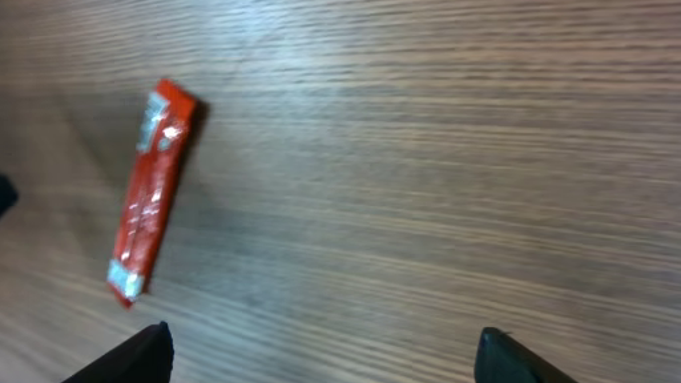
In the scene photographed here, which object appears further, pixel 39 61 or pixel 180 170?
pixel 39 61

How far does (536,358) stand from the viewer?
0.257 feet

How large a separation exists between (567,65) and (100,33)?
0.830ft

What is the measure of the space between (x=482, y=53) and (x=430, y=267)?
3.77 inches

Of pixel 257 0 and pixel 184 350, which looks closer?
pixel 257 0

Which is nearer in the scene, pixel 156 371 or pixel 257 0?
pixel 156 371

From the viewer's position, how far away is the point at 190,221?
255 mm

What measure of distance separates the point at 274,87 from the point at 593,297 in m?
0.169

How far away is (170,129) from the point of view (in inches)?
9.21

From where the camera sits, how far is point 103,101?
0.265m

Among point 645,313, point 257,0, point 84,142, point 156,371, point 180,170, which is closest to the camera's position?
point 156,371

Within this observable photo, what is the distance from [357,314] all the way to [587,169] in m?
0.124

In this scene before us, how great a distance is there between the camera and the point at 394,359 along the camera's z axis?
219 millimetres

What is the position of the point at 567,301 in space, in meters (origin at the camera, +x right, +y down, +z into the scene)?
(0.093, 0.045, 0.181)

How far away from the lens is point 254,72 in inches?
8.55

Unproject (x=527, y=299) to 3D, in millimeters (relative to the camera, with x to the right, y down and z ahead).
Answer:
(79, 46, 187)

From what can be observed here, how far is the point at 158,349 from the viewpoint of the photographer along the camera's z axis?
8.7cm

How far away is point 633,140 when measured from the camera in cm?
16.0

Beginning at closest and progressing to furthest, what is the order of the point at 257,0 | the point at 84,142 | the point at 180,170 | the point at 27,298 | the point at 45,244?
the point at 257,0, the point at 180,170, the point at 84,142, the point at 45,244, the point at 27,298

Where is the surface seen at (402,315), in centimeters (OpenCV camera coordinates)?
(3.0, 6.1, 21.2)

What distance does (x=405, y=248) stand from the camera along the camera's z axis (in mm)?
204

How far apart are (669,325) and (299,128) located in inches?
6.81

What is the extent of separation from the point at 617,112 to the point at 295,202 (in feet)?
0.471
